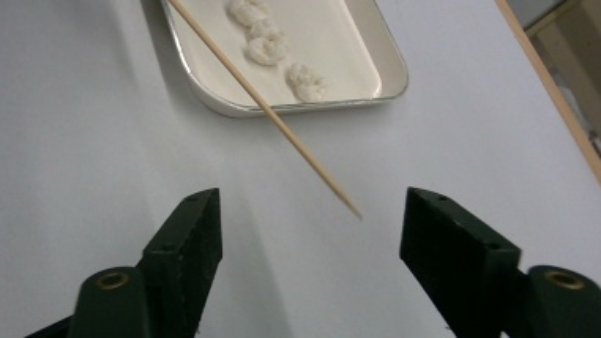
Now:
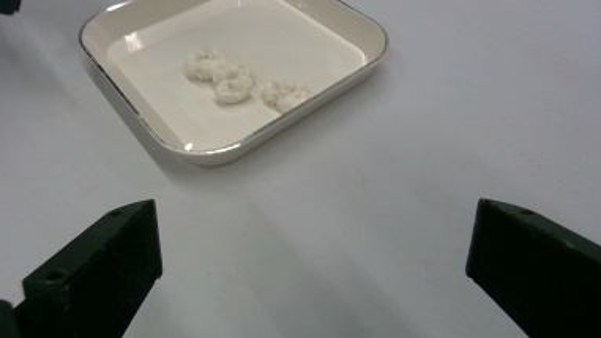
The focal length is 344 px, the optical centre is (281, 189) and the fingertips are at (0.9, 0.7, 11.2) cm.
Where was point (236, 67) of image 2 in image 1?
[278, 32]
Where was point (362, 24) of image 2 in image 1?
[393, 58]
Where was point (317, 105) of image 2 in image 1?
[329, 108]
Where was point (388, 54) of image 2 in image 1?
[401, 99]
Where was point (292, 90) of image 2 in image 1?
[315, 83]
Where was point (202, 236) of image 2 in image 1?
[184, 174]
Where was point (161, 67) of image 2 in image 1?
out of view
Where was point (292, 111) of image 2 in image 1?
[311, 105]
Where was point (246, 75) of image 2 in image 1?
[284, 44]
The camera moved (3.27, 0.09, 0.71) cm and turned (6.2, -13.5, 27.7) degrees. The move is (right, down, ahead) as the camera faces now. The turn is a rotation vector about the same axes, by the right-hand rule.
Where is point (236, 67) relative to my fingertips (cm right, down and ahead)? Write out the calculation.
Same point in image 1: (278, 32)
Lens distortion: small
With the camera's turn undone = (278, 32) rotated by (-6.2, 13.5, -27.7) degrees = (294, 73)
Shift in x = 294 - 236 = 58 px
Pixels from centre = 294 - 281 = 13 px
Depth = (focal length * move right - pixels from centre * move ahead) / shift = (344 * 3.27 - 13 * 0.71) / 58 = (1124.88 - 9.23) / 58 = 1115.65 / 58 = 19.2 cm
Right of the camera = (x - centre x) * depth / focal length = (236 - 281) * 19.2 / 344 = -2.5 cm
Down from the camera = (y - centre y) * depth / focal length = (67 - 189) * 19.2 / 344 = -6.8 cm
From the fingertips = (right, down, depth) - fingertips = (-2.5, -6.8, 19.2) - (0.9, 0.7, 11.2) = (-3.4, -7.5, 8.0) cm
Would closing now pinch that exact spot? no
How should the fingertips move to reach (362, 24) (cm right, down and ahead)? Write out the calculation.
Same point in image 1: (393, 58)
Lens distortion: small
With the camera's turn undone = (393, 58) rotated by (-6.2, 13.5, -27.7) degrees = (409, 31)
Shift in x = 409 - 362 = 47 px
Pixels from centre = 409 - 281 = 128 px
Depth = (focal length * move right - pixels from centre * move ahead) / shift = (344 * 3.27 - 128 * 0.71) / 47 = (1124.88 - 90.88) / 47 = 1034 / 47 = 22.0 cm
Right of the camera = (x - centre x) * depth / focal length = (362 - 281) * 22.0 / 344 = 5.2 cm
Down from the camera = (y - centre y) * depth / focal length = (24 - 189) * 22.0 / 344 = -10.6 cm
From the fingertips = (right, down, depth) - fingertips = (5.2, -10.6, 22.0) - (0.9, 0.7, 11.2) = (4.3, -11.3, 10.8) cm
Would closing now pinch that exact spot? no
